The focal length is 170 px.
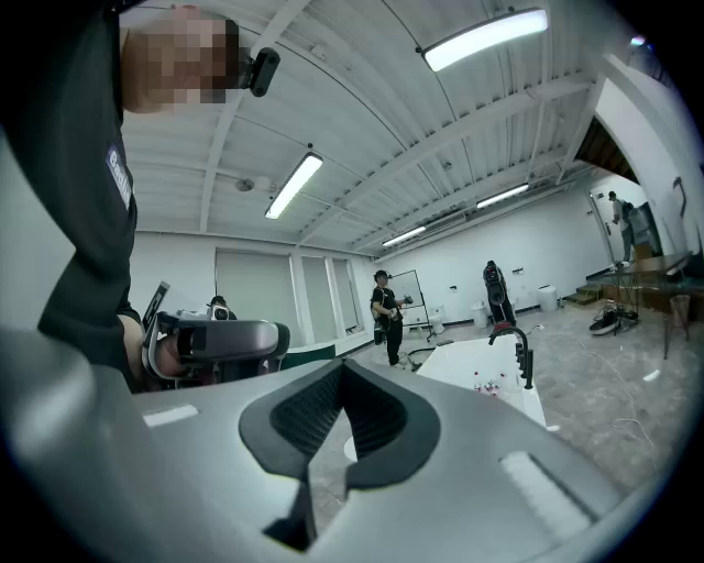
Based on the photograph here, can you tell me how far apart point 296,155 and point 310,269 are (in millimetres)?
2799

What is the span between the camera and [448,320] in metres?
4.47

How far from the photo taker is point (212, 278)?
2.51 m

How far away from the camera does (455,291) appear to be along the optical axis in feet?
14.22

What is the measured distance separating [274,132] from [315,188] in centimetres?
108.3

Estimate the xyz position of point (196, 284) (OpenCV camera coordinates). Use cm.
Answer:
(-264.7, 10.9, 228.4)

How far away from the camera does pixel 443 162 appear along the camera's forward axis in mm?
2113

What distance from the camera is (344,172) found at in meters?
2.14

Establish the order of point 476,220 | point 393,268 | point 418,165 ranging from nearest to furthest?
point 418,165, point 476,220, point 393,268

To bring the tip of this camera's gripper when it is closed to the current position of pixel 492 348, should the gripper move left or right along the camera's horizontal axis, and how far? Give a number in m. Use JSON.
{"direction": "right", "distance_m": 1.340}

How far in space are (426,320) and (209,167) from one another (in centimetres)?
570.8

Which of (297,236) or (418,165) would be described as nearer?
(418,165)

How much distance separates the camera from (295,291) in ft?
12.14

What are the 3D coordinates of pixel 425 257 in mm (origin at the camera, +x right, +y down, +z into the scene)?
(2394, -637, 4971)

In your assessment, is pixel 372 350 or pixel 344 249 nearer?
pixel 372 350

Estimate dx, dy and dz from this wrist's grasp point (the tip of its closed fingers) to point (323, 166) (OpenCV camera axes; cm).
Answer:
(-33.0, -153.5, 185.4)

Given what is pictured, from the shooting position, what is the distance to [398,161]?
1.95 m

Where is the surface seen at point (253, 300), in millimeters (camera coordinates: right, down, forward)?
(-1919, 457, 3058)

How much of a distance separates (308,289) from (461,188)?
4.13 metres

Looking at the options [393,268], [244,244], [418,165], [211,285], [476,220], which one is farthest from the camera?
[393,268]

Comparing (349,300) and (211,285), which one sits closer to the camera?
(211,285)

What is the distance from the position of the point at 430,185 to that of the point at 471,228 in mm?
2398

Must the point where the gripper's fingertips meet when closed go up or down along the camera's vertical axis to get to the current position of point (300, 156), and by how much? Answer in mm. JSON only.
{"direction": "up", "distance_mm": 1526}

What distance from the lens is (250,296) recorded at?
303.1cm

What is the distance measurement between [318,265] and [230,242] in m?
2.18

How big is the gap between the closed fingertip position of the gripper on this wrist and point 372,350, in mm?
4433

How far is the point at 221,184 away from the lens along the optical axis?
1.73m
